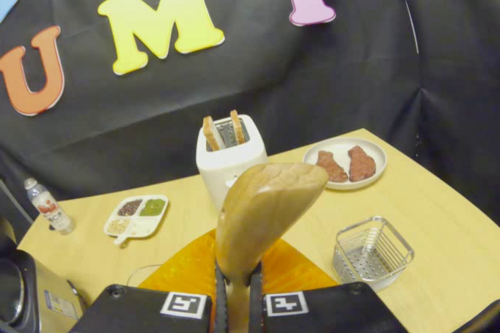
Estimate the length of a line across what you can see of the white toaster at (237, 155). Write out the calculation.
Real span ≈ 12.0 cm
Edges: (200, 173), (263, 144)
Apparent span = √((263 − 200)² + (173 − 144)²) = 69 px
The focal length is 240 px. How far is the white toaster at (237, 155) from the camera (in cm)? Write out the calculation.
Distance = focal length × real span ÷ apparent span = 240 × 12.0 ÷ 69 = 41.7 cm
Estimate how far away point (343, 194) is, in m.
0.431
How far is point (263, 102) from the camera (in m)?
0.704
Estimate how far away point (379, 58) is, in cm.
67.4
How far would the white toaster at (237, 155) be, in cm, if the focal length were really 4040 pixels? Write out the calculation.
Distance = focal length × real span ÷ apparent span = 4040 × 12.0 ÷ 69 = 702.6 cm
